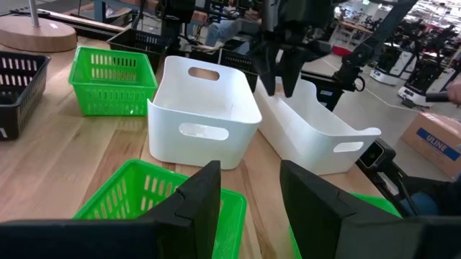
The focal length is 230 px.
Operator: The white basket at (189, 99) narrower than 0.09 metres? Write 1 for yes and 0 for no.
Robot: 0
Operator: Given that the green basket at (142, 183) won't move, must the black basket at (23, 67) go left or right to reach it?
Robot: Right.
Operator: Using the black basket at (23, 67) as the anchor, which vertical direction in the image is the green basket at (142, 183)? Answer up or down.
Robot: Down.
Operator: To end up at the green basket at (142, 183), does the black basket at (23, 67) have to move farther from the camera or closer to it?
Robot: Closer.
